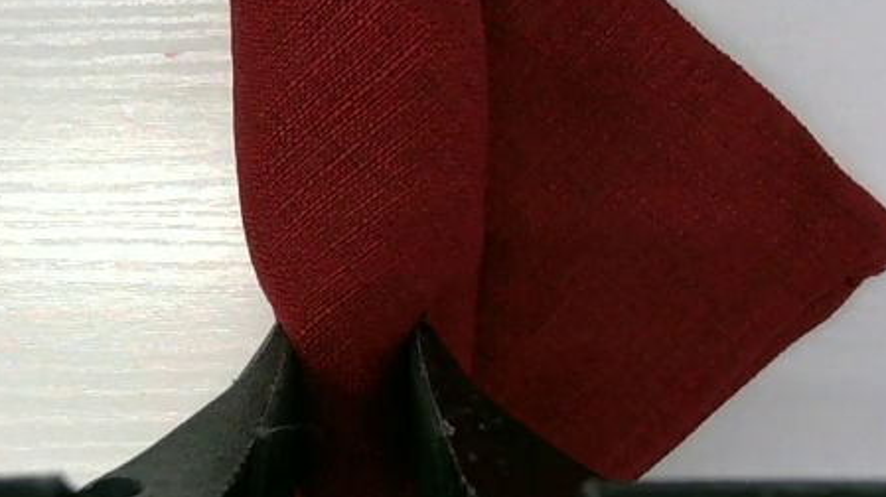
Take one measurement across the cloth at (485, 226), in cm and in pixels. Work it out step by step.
Physical size ≈ 12.2 cm
Edges: (251, 248), (862, 192)
Apparent size = √((862 − 251)² + (248 − 192)²) = 614 px
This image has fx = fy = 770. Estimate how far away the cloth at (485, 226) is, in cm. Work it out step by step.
Depth = focal length × physical size ÷ apparent size = 770 × 12.2 ÷ 614 = 15.3 cm
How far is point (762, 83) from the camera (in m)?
0.152
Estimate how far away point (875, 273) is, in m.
0.158
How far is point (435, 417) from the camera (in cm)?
10.4
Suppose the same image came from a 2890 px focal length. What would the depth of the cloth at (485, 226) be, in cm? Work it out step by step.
Depth = focal length × physical size ÷ apparent size = 2890 × 12.2 ÷ 614 = 57.4 cm
